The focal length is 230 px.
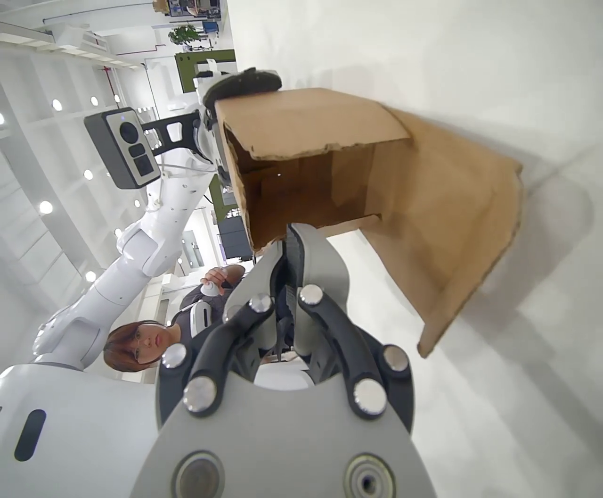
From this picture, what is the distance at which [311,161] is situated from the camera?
173mm

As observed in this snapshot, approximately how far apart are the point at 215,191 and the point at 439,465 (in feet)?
3.756

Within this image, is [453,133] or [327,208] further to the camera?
[327,208]

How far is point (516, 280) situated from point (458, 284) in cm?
1.9

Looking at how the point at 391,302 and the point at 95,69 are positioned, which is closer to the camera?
the point at 391,302

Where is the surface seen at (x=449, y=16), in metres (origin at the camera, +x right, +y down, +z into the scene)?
(0.054, -0.076, 0.068)

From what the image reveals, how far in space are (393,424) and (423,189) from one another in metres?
0.090

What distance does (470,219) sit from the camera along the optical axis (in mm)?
81

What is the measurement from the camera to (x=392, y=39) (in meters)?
0.095

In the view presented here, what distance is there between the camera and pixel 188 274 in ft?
20.340

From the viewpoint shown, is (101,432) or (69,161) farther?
(69,161)

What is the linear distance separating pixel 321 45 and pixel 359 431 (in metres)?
0.212

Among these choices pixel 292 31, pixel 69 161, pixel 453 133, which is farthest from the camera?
pixel 69 161

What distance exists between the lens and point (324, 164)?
176 millimetres

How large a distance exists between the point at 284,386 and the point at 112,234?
6.949 metres

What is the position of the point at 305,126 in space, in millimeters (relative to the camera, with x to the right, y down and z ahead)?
(5, -51, 102)

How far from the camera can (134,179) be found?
0.196 m

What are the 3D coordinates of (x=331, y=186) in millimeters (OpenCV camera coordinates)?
(31, -41, 183)

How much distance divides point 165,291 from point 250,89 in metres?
6.730

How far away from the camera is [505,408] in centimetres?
7.8

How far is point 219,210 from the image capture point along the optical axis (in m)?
1.118

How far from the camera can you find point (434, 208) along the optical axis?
0.097 meters

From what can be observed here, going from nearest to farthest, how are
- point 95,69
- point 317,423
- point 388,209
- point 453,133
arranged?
point 317,423, point 453,133, point 388,209, point 95,69
